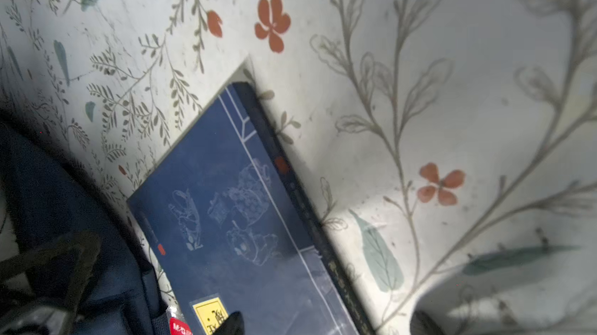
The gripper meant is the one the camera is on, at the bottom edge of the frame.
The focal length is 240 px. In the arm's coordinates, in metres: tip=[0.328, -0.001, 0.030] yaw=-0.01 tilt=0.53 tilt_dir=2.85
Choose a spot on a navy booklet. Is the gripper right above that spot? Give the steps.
Navy booklet: pixel (221, 208)
Spot straight below the gripper: (338, 308)
Offset right in the image: about -0.061 m
Offset up in the image: about 0.032 m
Image right, in the arm's axes = (cos(yaw), sin(yaw)) = (cos(-0.01), sin(-0.01)) = (1.000, -0.010)
Image up, in the arm's axes = (-sin(yaw), cos(yaw)) = (0.010, 1.000)
Move = offset right * image right + offset up * image up = -0.061 * (1.000, -0.010) + 0.032 * (0.010, 1.000) = (-0.061, 0.033) m
Goal = tip + move = (0.328, -0.001) + (-0.061, 0.033) = (0.267, 0.032) m
Distance to move = sqrt((-0.061)^2 + 0.033^2) = 0.069 m
Lined up (within 0.02 m)? 0.069 >= 0.02, so no
